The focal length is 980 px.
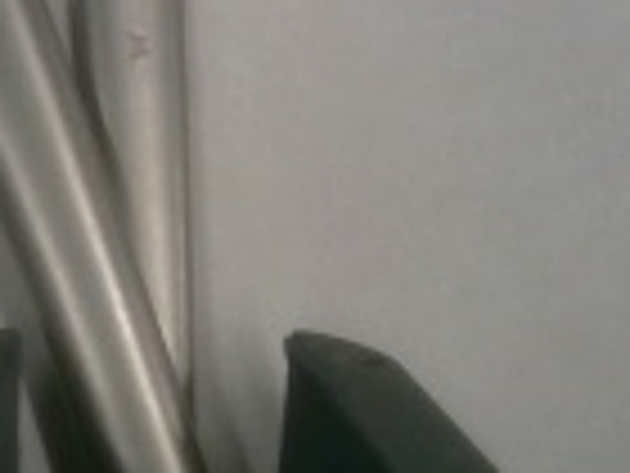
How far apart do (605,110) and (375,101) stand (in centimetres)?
2.9

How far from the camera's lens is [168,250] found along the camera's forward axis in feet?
0.374

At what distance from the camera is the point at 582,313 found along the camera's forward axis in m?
0.129

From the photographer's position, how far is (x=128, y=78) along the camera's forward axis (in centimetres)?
11.7

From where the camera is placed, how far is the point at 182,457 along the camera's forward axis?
0.301 ft

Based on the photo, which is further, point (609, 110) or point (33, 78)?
point (609, 110)

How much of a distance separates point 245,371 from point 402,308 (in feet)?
0.068

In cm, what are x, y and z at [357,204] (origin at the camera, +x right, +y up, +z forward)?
(0.5, 0.4, 12.4)

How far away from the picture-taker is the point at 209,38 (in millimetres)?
123

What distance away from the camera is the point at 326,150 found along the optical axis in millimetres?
124

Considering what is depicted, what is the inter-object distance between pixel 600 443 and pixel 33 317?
0.069 m

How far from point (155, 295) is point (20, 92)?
0.092ft

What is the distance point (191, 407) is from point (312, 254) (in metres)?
0.025

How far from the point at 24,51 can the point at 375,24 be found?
4.4cm

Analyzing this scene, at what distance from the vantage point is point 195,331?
0.115 m

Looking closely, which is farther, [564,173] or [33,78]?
[564,173]

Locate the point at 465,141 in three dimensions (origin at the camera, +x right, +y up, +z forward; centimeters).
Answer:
(1.7, 1.1, 13.0)

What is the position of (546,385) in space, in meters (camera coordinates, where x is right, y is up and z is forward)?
(0.027, -0.018, 0.126)

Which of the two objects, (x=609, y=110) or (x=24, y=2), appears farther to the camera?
(x=609, y=110)

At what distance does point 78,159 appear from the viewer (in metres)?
0.111

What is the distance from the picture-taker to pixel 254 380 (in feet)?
0.380
